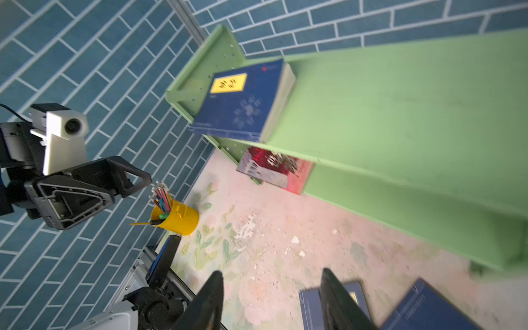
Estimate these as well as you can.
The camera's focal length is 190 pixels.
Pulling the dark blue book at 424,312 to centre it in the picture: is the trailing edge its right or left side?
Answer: right
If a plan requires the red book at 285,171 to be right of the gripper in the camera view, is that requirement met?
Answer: yes
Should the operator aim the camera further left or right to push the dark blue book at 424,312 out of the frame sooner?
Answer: left
